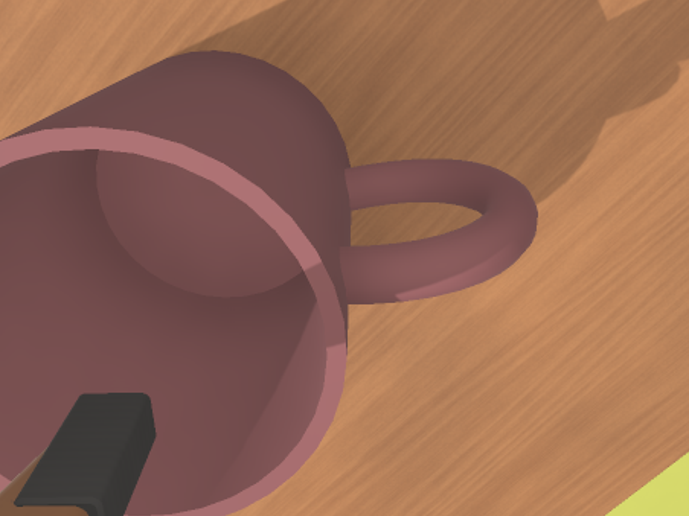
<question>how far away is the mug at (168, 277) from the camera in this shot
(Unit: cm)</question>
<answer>Close to 19.1 cm.</answer>
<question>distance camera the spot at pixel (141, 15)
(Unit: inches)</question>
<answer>The depth is 6.6 in.</answer>
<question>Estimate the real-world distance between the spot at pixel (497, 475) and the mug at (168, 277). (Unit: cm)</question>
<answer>About 11.8 cm, straight-line.</answer>
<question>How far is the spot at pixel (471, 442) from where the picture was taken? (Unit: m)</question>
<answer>The spot at pixel (471, 442) sits about 0.216 m away.</answer>
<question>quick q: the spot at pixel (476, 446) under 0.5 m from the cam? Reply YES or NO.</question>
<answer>YES</answer>
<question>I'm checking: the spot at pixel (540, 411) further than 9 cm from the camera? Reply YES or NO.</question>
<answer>YES</answer>
